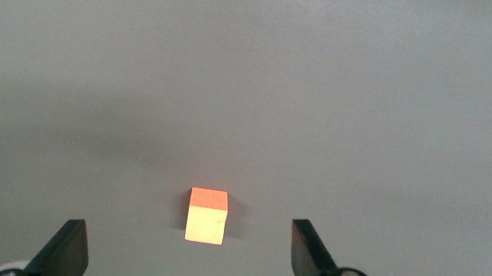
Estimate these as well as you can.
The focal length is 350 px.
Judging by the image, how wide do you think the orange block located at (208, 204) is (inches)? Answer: 2.4
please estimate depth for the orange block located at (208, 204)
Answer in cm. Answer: 55.3
